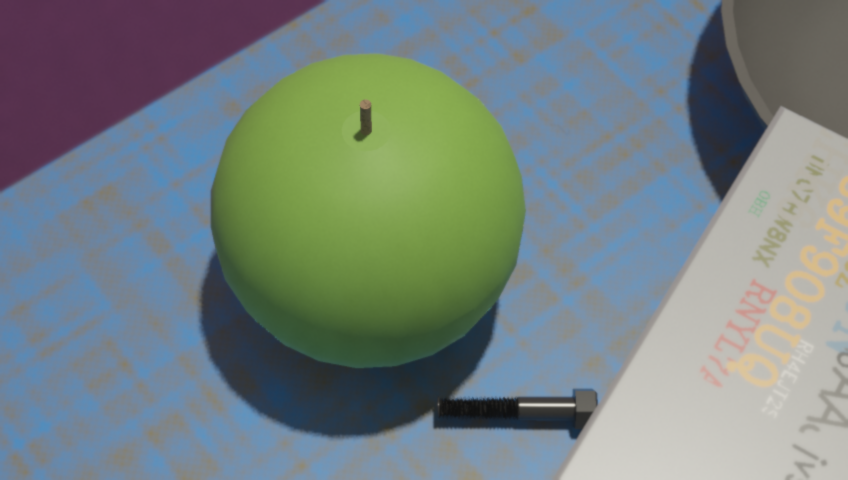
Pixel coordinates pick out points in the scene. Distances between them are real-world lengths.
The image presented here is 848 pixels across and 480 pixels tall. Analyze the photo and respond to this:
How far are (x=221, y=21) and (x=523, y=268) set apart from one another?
45.2cm

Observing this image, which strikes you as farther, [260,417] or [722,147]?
[722,147]

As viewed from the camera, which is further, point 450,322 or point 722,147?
point 722,147

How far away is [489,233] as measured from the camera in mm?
332

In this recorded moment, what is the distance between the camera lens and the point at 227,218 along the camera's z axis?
336 mm

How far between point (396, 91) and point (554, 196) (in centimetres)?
8.1

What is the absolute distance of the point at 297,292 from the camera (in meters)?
0.33

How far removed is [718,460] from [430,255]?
157 millimetres

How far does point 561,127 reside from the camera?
41.1 centimetres

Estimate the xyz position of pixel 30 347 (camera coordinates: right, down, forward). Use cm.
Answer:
(-9.9, 2.7, 37.5)

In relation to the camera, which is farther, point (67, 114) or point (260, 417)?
point (67, 114)

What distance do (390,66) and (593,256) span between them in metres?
0.09

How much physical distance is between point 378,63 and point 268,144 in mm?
33

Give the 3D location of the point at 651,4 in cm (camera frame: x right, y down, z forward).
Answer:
(6.6, -6.9, 43.3)

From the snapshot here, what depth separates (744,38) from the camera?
398 millimetres

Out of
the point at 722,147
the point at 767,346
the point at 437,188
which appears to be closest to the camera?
the point at 767,346

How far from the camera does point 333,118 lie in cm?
32.8

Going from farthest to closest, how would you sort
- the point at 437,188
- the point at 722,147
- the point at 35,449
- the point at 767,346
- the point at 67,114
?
the point at 67,114 > the point at 722,147 > the point at 35,449 > the point at 437,188 > the point at 767,346

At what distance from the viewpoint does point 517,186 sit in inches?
13.53

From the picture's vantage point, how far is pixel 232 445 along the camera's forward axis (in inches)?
14.29

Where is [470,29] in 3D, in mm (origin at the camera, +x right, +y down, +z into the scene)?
(13, -61, 427)

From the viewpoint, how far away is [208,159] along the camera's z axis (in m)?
0.40

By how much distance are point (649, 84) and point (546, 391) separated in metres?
0.10
